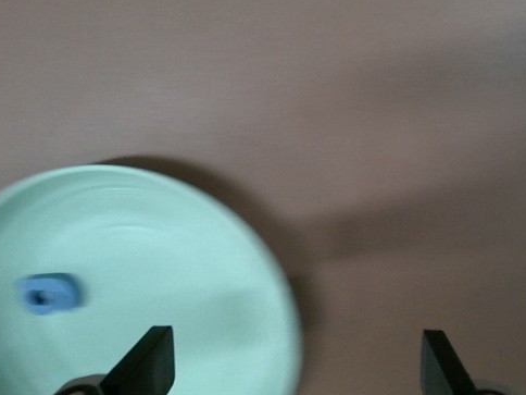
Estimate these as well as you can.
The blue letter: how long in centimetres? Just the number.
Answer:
3.3
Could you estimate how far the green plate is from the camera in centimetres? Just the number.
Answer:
24.9
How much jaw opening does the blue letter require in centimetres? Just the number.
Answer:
2.3
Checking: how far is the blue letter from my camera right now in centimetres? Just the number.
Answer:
24.7
